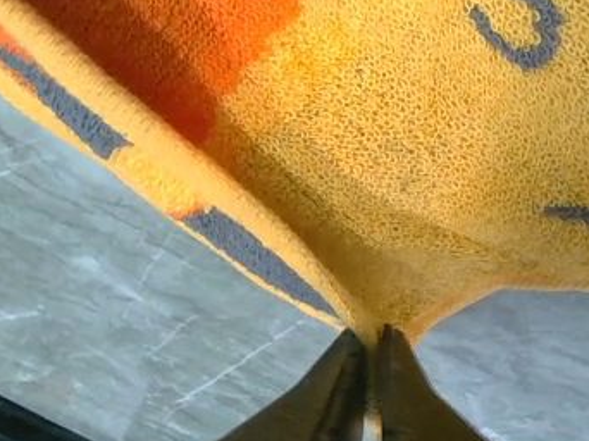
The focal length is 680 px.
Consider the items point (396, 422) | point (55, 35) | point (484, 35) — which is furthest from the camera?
point (55, 35)

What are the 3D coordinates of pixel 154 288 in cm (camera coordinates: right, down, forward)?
(-4.0, 2.0, 20.6)

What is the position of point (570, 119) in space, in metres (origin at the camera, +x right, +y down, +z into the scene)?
(0.048, -0.018, 0.114)

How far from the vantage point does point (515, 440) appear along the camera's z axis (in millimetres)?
212

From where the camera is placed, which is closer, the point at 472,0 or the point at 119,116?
the point at 472,0

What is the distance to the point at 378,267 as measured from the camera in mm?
149

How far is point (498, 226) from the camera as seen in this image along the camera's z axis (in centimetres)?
13.4

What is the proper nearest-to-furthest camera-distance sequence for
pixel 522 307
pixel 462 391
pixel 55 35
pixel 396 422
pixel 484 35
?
1. pixel 396 422
2. pixel 484 35
3. pixel 55 35
4. pixel 522 307
5. pixel 462 391

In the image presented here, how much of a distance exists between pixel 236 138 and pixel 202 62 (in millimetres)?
16

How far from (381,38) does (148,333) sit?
0.467 feet

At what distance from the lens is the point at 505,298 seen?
0.16 m

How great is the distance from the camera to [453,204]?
0.13 m

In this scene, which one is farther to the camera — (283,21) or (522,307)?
(522,307)

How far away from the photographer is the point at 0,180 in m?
0.19

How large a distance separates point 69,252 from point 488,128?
133mm

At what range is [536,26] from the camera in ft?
0.35

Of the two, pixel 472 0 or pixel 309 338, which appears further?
pixel 309 338

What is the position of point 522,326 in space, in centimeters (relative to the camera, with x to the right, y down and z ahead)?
(5.9, 2.8, 16.9)

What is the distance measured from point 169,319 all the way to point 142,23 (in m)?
0.11

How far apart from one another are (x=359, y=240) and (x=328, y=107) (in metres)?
0.03

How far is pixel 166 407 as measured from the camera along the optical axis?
10.50 inches

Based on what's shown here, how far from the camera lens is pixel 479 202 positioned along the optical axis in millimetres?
131

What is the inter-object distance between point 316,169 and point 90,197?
71 millimetres
